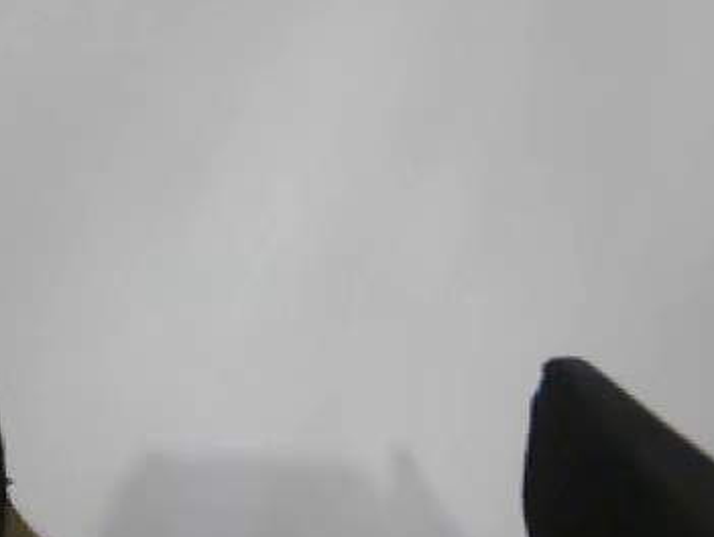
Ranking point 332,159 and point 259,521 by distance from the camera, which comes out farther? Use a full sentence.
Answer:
Measured from the camera, the farther of point 332,159 and point 259,521 is point 332,159.
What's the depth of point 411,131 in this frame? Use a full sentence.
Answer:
Along the camera's viewing axis, point 411,131 is 0.338 m out.
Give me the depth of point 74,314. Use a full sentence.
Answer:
Point 74,314 lies at roughly 0.292 m from the camera.
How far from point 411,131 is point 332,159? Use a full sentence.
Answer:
A straight line from point 332,159 to point 411,131 would be 0.030 m long.
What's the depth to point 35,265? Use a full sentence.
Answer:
From the lens, point 35,265 is about 0.299 m away.
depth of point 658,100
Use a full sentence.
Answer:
The depth at point 658,100 is 0.353 m.
